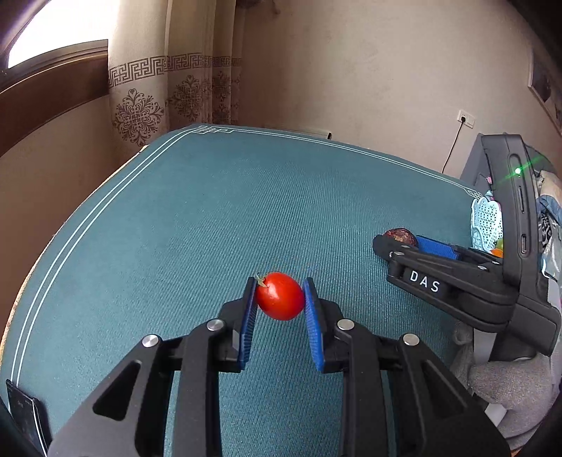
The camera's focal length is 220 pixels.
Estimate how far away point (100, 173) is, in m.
0.39
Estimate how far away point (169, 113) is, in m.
0.53
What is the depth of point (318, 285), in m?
0.17
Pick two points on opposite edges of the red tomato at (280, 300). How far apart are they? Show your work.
True size ≈ 2.6 cm
Edge pixels: (280, 272), (280, 320)
Size in pixels = 320 - 272 = 48 px
